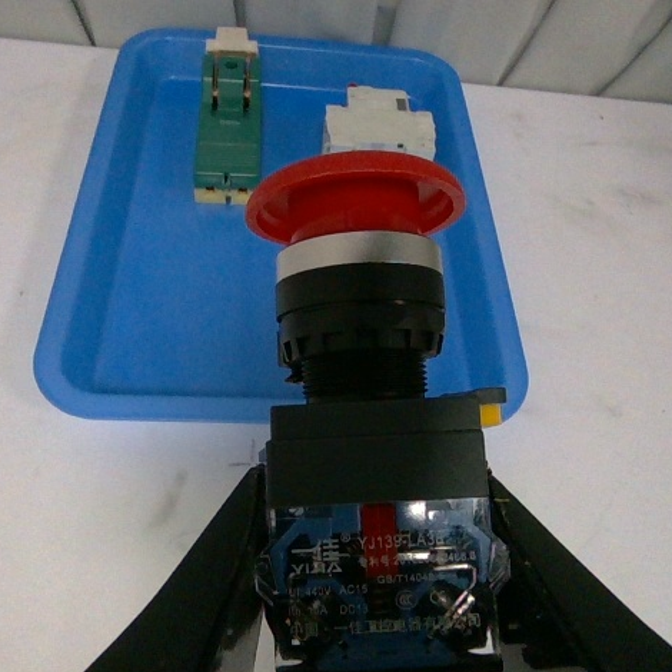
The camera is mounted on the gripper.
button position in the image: [359, 300]
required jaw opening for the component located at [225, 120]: 4.2 cm
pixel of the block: [381, 125]
